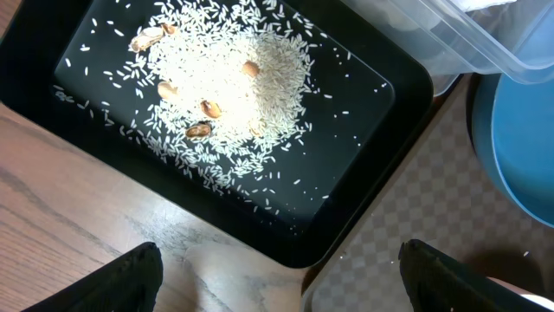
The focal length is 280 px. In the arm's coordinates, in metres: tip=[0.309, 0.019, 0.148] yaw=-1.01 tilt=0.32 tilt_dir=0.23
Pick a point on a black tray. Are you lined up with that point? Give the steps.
Black tray: pixel (343, 167)
Where the gripper would land: (258, 168)
Gap right in the image ≈ 0.077 m
Gap up in the image ≈ 0.000 m
Image right, in the arm's axes = (cos(yaw), sin(yaw)) = (cos(-1.01), sin(-1.01)) = (0.532, -0.847)
Image up, in the arm's axes = (-sin(yaw), cos(yaw)) = (0.847, 0.532)
Move = gap right * image right + gap up * image up = 0.077 * (0.532, -0.847) + 0.000 * (0.847, 0.532) = (0.041, -0.065) m
New position = tip + move = (0.309, 0.019) + (0.041, -0.065) = (0.350, -0.046) m
Length of the move = sqrt(0.041^2 + (-0.065)^2) = 0.077 m
Lined up (within 0.02 m)? 0.077 >= 0.02, so no
